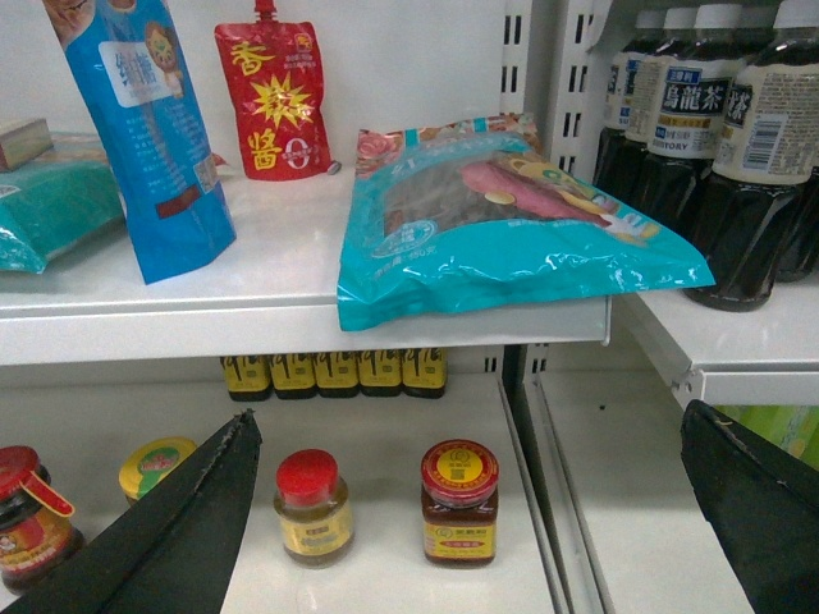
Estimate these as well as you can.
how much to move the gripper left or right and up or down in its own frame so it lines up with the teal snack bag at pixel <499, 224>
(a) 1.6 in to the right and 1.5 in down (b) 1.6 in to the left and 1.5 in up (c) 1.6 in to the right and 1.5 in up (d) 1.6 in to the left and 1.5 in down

(a)

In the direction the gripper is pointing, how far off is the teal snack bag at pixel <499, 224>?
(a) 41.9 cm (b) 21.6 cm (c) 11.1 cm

(b)

